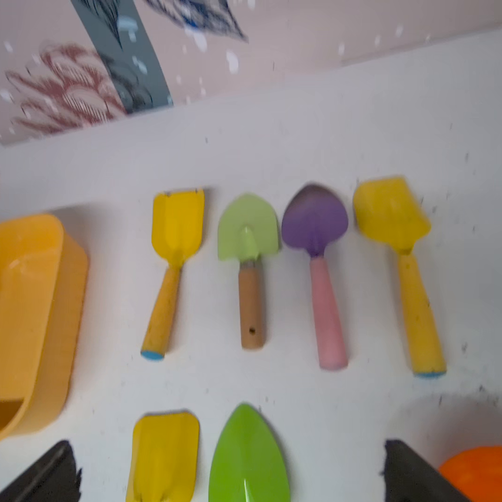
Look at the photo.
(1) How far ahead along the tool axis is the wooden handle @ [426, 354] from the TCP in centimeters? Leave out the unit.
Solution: 14.8
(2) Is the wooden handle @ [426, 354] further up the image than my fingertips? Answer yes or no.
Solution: Yes.
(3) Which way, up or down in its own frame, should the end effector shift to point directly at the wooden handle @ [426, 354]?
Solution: down
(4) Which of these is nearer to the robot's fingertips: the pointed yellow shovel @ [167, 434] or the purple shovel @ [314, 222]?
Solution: pointed yellow shovel
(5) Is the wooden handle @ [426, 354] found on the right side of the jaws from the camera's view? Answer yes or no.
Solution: Yes.
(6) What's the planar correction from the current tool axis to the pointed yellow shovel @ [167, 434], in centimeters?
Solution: 5.6 to the left / 16.9 down
